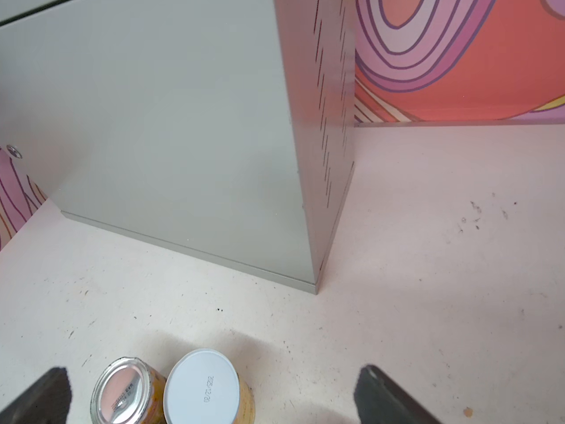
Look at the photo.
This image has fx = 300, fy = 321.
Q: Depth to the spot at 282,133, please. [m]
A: 0.22
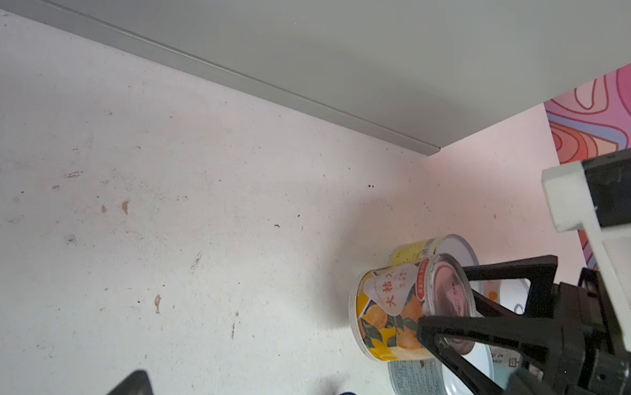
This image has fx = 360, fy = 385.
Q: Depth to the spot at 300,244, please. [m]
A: 0.32
